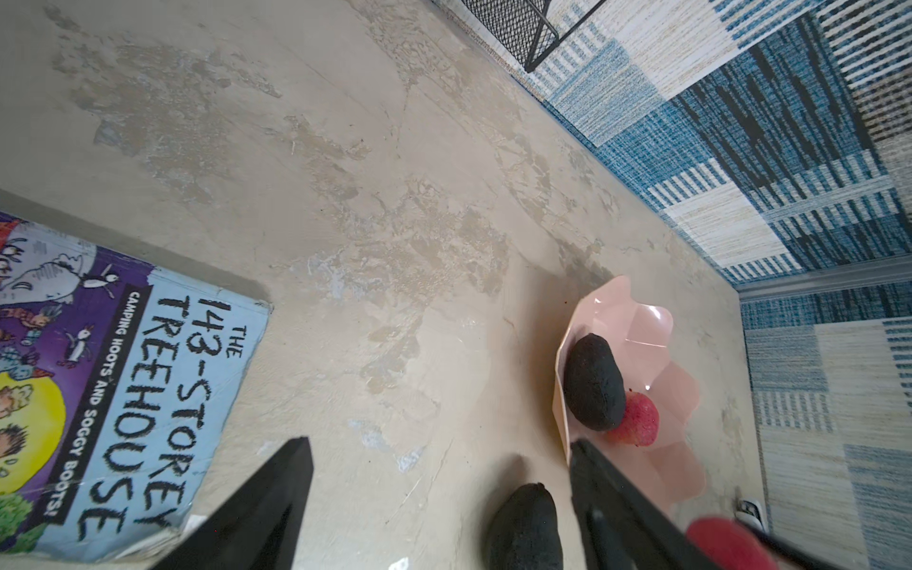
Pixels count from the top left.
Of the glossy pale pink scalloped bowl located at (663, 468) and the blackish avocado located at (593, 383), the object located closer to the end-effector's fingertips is the blackish avocado.
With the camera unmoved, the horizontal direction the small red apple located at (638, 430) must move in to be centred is left.
